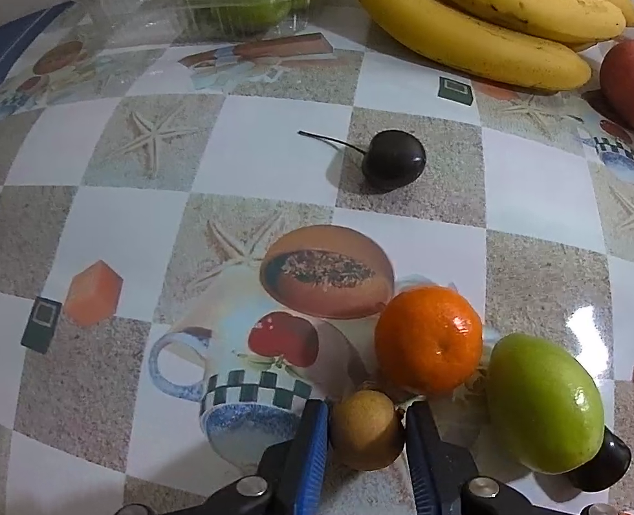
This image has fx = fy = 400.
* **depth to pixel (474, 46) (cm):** 19
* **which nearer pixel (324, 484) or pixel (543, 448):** pixel (543, 448)
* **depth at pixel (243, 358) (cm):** 14
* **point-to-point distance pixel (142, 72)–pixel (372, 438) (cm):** 24
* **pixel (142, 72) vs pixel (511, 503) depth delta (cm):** 15
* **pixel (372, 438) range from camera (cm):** 11
